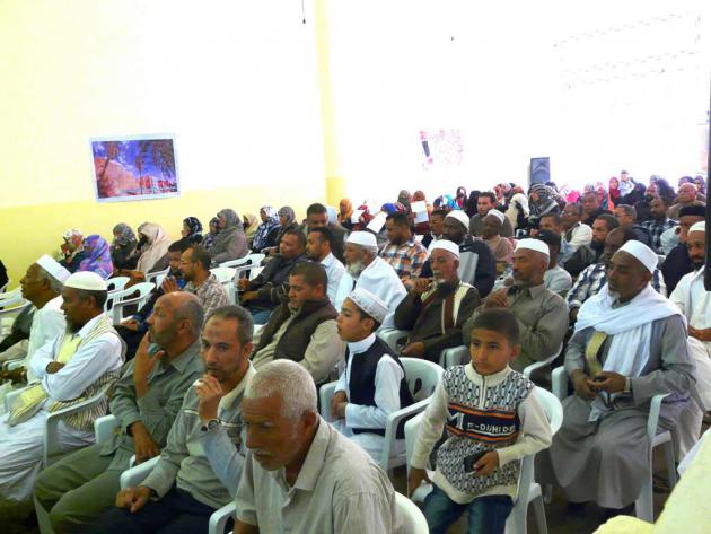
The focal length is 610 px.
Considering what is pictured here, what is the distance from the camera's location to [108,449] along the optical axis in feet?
9.41

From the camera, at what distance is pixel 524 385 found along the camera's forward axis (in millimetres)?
2229

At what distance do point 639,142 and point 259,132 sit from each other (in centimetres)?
943

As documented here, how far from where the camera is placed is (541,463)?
300 cm

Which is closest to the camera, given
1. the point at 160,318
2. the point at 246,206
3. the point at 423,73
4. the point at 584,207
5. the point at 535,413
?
the point at 535,413

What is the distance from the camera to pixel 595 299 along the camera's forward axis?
10.6 feet

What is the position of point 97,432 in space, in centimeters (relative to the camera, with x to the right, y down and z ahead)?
(-126, 81, 297)

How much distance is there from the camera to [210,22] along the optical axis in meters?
10.4

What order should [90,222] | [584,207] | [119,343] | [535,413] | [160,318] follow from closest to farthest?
[535,413] → [160,318] → [119,343] → [584,207] → [90,222]

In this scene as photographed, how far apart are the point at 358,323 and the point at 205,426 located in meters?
0.90

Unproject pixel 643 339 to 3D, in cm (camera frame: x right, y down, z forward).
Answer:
(138, 34, 291)

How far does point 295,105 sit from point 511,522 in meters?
10.5

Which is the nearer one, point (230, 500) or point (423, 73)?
point (230, 500)

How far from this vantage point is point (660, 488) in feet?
10.2

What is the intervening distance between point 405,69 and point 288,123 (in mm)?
3643

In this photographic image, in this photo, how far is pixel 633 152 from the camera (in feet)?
49.6

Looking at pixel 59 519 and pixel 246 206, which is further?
pixel 246 206

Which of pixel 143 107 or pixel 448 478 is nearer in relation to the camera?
pixel 448 478

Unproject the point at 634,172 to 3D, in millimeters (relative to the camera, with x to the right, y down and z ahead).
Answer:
(6963, -2363, 15211)

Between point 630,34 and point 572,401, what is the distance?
13.8 m

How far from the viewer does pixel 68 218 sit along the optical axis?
9.10 metres

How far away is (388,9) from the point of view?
1322 centimetres

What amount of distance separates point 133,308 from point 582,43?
13493 millimetres
